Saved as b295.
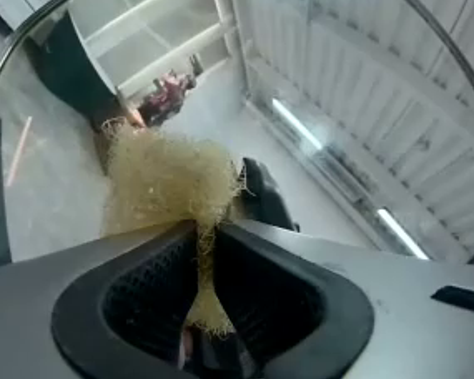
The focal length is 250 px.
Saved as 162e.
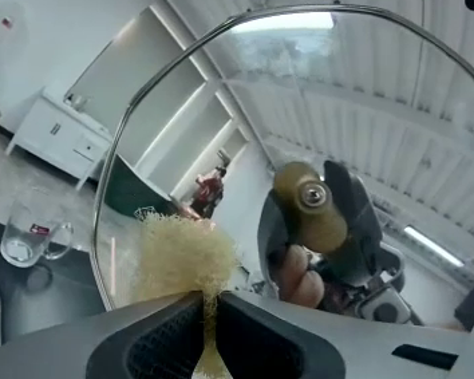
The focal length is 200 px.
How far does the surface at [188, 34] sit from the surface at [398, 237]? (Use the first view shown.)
4.43m.

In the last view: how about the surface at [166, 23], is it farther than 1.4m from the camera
Yes.

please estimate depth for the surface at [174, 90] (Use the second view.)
3.01m.

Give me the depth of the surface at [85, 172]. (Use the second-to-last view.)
2.13m.

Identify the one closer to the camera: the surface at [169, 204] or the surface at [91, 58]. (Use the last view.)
The surface at [91, 58].

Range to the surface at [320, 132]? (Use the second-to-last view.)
4.13m.

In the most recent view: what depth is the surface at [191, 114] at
3.33m.

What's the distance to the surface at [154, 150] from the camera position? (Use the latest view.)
3.19m.

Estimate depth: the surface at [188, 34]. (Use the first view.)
3.34m.

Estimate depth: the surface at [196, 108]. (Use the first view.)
4.84m.

